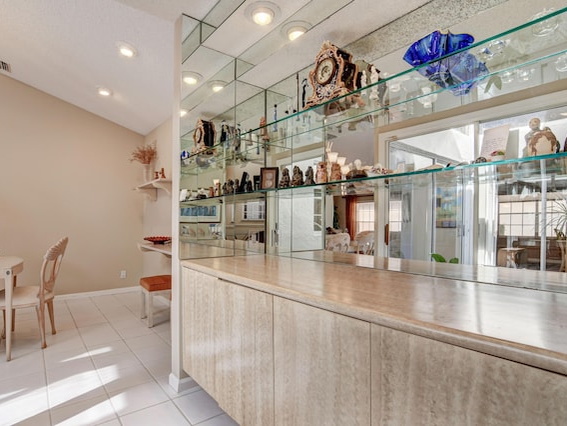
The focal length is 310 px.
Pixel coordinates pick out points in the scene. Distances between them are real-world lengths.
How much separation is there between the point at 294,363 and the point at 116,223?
460 centimetres

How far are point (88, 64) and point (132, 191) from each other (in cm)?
217

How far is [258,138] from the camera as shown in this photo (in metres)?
2.32

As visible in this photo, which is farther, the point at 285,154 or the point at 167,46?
the point at 167,46

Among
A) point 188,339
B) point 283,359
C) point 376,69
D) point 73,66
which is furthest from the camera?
point 73,66

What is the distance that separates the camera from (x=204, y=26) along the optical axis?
2164 mm

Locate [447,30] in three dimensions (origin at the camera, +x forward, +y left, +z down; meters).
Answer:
(1.36, -0.69, -0.77)

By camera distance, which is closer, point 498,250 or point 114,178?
point 498,250

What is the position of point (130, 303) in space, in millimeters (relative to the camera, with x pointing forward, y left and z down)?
(4316, 2154, 1267)

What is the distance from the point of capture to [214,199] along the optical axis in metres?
2.49

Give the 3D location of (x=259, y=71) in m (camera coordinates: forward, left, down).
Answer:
(2.29, 0.18, -1.03)

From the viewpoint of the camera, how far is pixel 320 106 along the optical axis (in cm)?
174

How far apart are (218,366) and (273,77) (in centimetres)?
191

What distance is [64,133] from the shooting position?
4.49 m

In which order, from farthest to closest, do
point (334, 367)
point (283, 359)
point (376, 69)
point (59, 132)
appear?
point (59, 132) → point (376, 69) → point (283, 359) → point (334, 367)

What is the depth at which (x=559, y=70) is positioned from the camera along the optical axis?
112cm

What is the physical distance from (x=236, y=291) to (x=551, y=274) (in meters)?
1.23

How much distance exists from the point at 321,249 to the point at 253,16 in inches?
59.6

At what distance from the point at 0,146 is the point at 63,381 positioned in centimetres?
351

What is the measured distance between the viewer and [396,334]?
34.0 inches

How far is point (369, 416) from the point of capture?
930 mm

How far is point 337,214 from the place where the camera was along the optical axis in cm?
179

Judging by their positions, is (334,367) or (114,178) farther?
(114,178)
